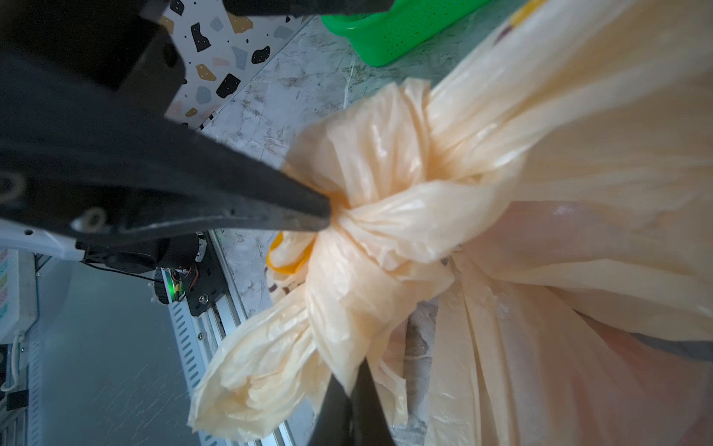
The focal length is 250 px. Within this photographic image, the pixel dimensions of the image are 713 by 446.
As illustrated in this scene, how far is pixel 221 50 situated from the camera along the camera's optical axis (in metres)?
0.524

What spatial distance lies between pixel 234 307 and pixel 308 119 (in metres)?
0.306

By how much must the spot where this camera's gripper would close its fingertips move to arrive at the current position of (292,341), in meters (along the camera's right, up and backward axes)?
(-0.024, 0.005, -0.006)

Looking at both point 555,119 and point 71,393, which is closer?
point 555,119

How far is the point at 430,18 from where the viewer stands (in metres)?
0.338

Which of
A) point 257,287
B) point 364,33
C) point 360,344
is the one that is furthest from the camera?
point 257,287

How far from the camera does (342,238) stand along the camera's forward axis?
0.279 feet

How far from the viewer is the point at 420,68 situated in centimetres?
37.4

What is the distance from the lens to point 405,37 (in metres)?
0.353

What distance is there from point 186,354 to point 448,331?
0.394 m

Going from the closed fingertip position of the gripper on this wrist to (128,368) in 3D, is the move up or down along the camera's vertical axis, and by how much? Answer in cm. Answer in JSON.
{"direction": "down", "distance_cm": 18.1}

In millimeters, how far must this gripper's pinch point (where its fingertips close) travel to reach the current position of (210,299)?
373

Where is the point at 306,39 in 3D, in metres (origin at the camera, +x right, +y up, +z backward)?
(-0.088, 0.329, -0.485)

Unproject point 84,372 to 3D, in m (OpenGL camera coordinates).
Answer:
(-0.492, -0.260, -0.459)

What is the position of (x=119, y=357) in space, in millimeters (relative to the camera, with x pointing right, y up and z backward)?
(-405, -221, -436)

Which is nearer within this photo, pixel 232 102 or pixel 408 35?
pixel 408 35

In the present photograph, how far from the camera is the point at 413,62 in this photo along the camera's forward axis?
381mm

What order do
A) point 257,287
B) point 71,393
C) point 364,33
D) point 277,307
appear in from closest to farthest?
point 277,307
point 364,33
point 257,287
point 71,393

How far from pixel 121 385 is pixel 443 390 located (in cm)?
52.4

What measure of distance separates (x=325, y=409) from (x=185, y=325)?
439 millimetres

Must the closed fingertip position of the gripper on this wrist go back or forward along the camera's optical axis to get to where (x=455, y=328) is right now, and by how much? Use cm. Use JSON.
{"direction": "forward", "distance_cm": 12.4}

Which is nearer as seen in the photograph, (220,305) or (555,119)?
(555,119)

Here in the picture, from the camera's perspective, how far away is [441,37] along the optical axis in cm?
37.5

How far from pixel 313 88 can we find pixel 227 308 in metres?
0.370

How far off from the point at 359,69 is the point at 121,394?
0.638 metres

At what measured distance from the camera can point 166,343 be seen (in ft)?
1.335

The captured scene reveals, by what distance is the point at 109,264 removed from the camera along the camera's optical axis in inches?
12.31
